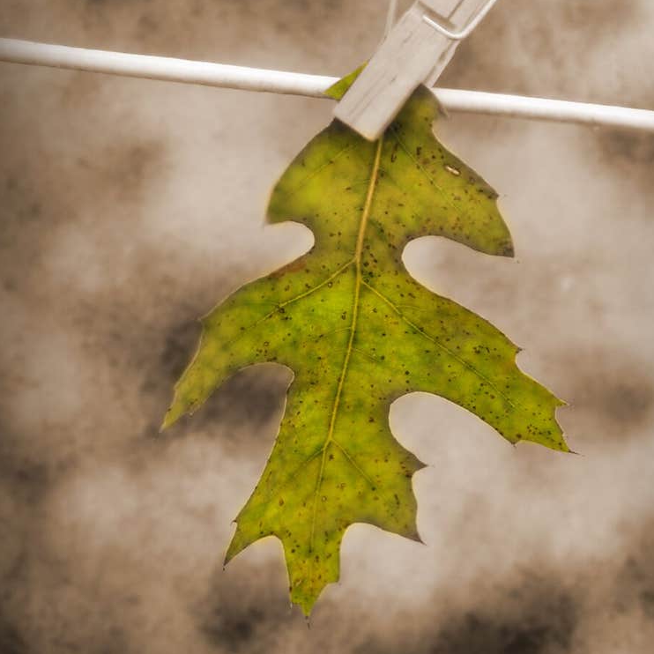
Query: Hey, how wide's the green leaf at <362, 338>? Measure in cm. Just the number.
Result: 7.3
